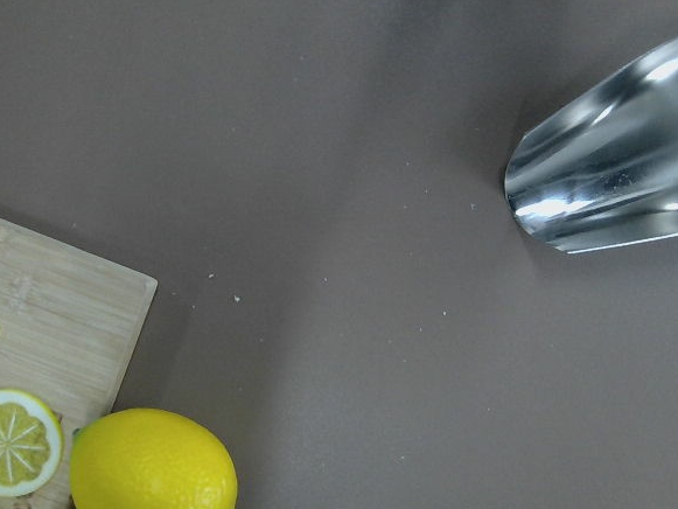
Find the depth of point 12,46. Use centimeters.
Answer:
30.4
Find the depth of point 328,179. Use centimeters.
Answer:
30.7
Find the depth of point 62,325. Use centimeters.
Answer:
29.5
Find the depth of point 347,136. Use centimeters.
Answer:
30.6
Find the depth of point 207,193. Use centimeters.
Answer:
30.7
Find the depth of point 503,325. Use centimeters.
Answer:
31.1
